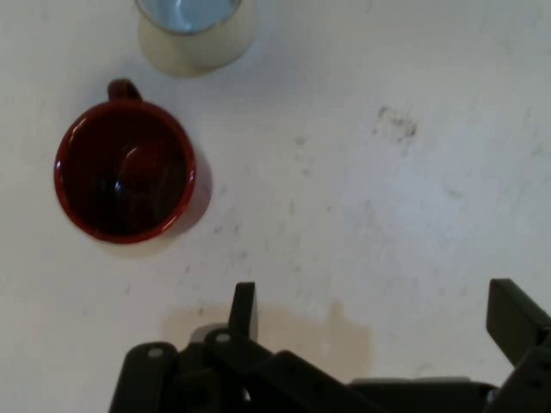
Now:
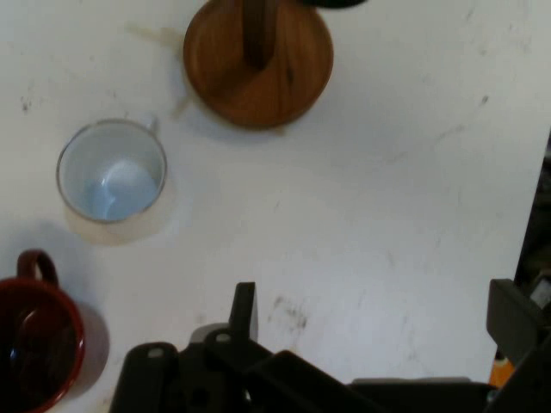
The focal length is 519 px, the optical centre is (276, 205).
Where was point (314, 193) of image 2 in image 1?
out of view
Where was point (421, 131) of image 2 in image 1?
out of view
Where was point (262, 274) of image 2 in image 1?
[360, 85]
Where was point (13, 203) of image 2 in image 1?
[87, 43]
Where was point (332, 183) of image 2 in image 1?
out of view
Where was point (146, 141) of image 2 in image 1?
out of view
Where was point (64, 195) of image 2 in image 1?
[142, 10]
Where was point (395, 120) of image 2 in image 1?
out of view
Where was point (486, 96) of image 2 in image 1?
out of view
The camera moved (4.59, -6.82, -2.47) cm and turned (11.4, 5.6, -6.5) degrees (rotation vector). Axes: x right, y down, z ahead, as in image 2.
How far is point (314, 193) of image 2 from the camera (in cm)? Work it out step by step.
In image 1: out of view, so can't triangulate
Depth ≈ 49.9 cm
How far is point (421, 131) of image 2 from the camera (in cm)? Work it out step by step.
In image 1: out of view, so can't triangulate
Depth ≈ 52.0 cm
